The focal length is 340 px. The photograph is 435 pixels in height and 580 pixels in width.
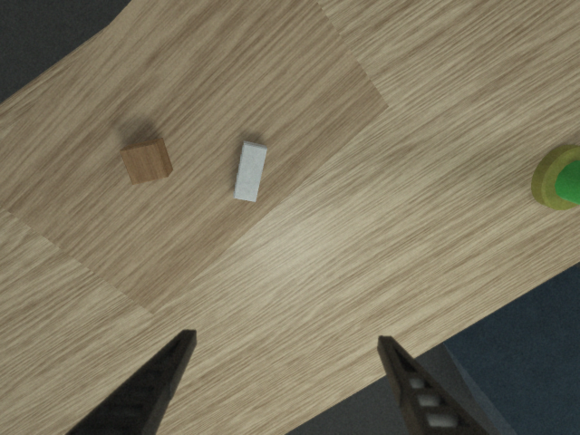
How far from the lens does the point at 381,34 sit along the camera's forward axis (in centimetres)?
37.9

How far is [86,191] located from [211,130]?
0.161 metres

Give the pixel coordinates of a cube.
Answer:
(147, 160)

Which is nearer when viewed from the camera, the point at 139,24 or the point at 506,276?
the point at 139,24

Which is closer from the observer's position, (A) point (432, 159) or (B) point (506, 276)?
(A) point (432, 159)

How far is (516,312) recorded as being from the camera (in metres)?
1.547

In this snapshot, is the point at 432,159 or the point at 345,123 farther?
the point at 432,159

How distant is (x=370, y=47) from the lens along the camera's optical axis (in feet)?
1.254

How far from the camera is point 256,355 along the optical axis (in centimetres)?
51.6

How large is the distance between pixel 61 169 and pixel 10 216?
8.4 centimetres

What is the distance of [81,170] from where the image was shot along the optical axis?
383mm

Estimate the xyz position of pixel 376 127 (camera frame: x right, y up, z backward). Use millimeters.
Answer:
(106, 111, -416)

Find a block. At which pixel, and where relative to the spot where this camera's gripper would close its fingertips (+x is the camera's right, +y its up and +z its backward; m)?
(249, 171), offset (-0.045, 0.099, -0.261)

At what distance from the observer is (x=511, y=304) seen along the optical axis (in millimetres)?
1586

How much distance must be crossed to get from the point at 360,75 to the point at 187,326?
399 millimetres

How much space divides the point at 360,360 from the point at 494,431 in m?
2.045

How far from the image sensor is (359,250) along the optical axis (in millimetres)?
476

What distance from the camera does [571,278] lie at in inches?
60.27

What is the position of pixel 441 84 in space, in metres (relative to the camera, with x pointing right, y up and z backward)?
(0.183, 0.160, -0.409)
